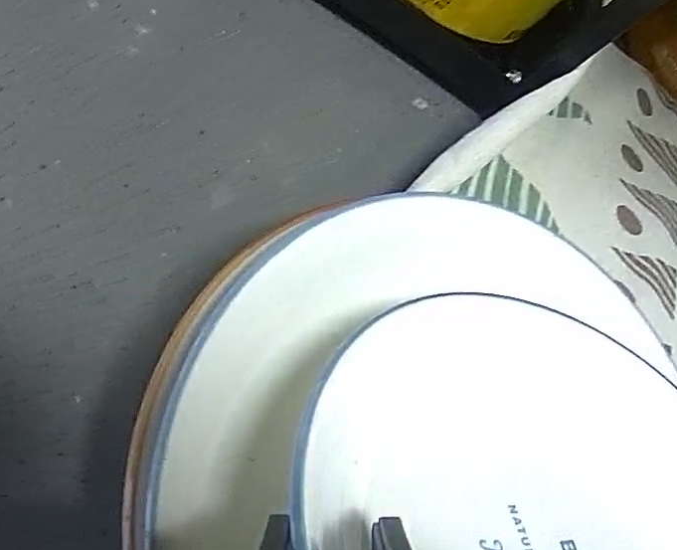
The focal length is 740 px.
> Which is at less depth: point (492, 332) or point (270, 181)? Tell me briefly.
point (492, 332)
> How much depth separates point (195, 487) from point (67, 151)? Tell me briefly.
Estimated 2.7 inches.
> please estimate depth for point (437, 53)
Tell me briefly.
Estimated at 11.5 inches.
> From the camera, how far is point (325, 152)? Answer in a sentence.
I'd say 10.3 inches.
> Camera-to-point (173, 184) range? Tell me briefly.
Approximately 8.9 inches.
